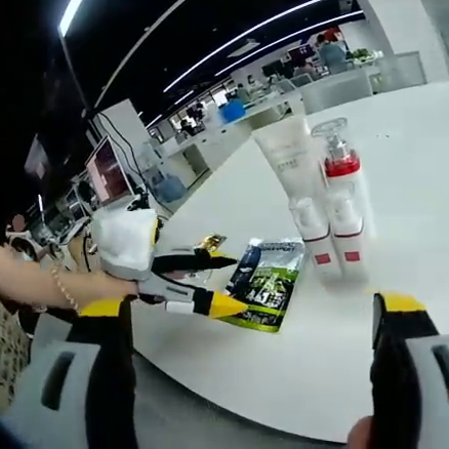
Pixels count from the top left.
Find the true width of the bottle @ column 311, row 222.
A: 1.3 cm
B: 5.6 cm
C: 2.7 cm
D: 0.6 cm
C
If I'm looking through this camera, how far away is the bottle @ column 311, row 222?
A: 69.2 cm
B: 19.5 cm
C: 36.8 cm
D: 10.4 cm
B
